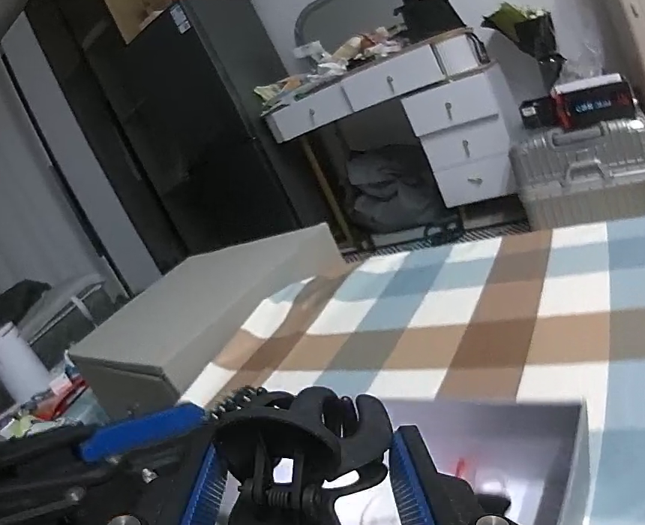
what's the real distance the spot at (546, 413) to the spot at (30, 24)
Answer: about 3.44 m
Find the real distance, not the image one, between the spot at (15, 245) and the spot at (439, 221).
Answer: about 2.87 m
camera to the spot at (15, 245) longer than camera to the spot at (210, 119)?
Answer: yep
